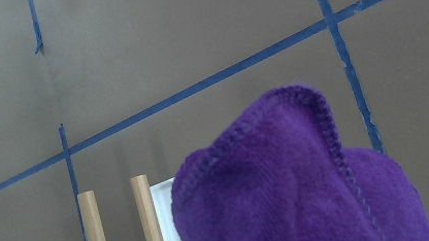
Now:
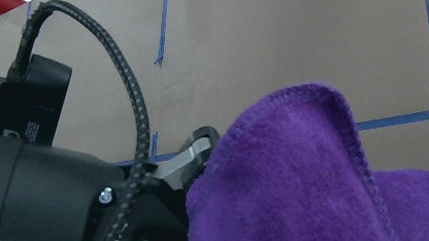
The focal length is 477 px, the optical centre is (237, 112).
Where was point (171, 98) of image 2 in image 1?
[64, 84]
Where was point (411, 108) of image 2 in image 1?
[296, 27]
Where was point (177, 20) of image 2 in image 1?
out of view
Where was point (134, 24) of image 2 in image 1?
[3, 16]
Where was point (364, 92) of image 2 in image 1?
[248, 23]
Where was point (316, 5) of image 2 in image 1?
out of view
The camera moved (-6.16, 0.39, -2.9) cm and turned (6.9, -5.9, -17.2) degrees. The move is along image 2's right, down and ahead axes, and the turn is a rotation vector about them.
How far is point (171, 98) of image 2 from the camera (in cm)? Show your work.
Match in image 1: (64, 84)
Lens distortion: small
Without the rotation = (64, 84) rotated by (-6.9, 5.9, 17.2) degrees = (125, 100)
Parallax in x = 125 − 171 = -46 px
Pixels from centre = 125 − 237 = -112 px
Depth = (focal length × move right − pixels from centre × move ahead) ÷ parallax = (477 × (-6.16) − (-112) × (-2.9)) ÷ (-46) = (-2938.32 − 324.8) ÷ (-46) = -3263.12 ÷ (-46) = 70.9 cm
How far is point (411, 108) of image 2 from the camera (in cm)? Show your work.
Match in image 1: (296, 27)
Lens distortion: small
Without the rotation = (296, 27) rotated by (-6.9, 5.9, 17.2) degrees = (359, 112)
Parallax in x = 359 − 411 = -52 px
Pixels from centre = 359 − 237 = 122 px
Depth = (focal length × move right − pixels from centre × move ahead) ÷ parallax = (477 × (-6.16) − 122 × (-2.9)) ÷ (-52) = (-2938.32 − (-353.8)) ÷ (-52) = -2584.52 ÷ (-52) = 49.7 cm
